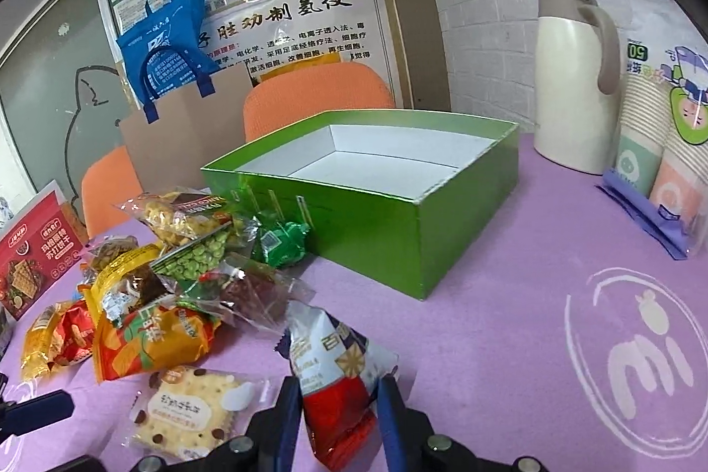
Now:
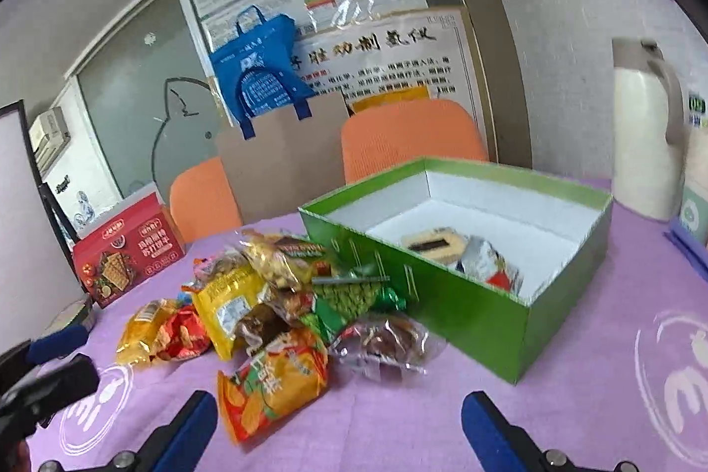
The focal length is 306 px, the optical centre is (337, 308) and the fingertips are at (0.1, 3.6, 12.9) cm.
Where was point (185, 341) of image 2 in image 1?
[78, 340]
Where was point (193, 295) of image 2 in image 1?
[86, 291]
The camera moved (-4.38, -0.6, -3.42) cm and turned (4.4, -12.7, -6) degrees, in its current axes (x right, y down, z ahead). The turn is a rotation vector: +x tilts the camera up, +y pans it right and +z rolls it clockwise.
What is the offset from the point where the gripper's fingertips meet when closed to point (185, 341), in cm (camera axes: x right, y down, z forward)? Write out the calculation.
In image 1: (78, 340)
Lens distortion: too large to triangulate
Depth by eye ~ 28.4 cm
Right of the camera ~ -15.5 cm
Down from the camera ~ 3.4 cm
Offset = (right, down, depth) - fingertips = (-15.5, 3.4, 28.4) - (0.1, 3.6, 12.9) = (-15.6, -0.2, 15.5) cm
If I closed now, would that point be between the fingertips? no
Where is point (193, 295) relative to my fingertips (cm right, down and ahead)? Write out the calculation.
In image 1: (86, 291)
Lens distortion: too large to triangulate
Depth by eye ~ 29.0 cm
Right of the camera ~ -14.8 cm
Down from the camera ~ -1.3 cm
Offset = (right, down, depth) - fingertips = (-14.8, -1.3, 29.0) - (0.1, 3.6, 12.9) = (-14.9, -4.9, 16.1) cm
If I closed now, would that point be between the fingertips? no
